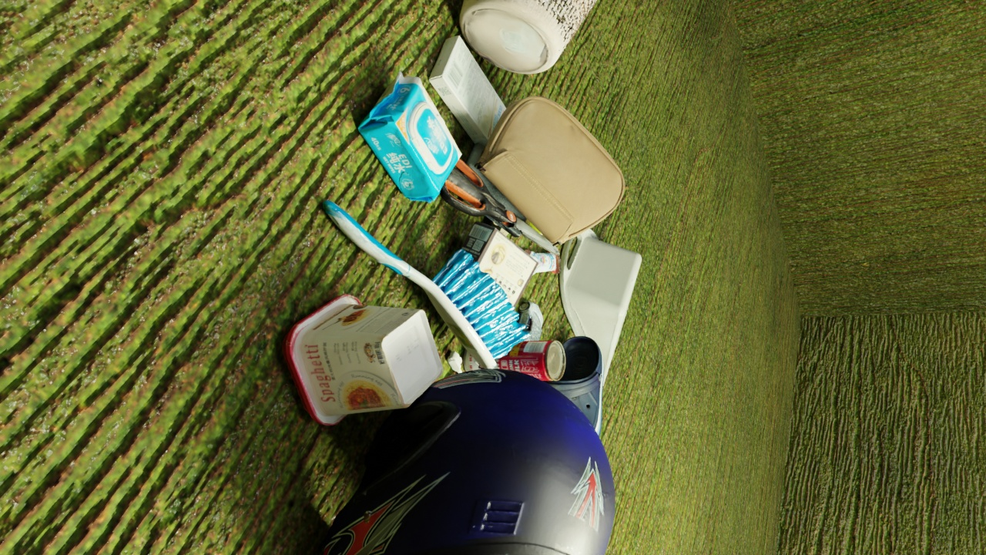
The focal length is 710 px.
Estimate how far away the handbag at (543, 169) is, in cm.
100.0
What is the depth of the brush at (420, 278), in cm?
84.6
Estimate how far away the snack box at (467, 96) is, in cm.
101.0
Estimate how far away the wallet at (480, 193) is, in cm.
101.8
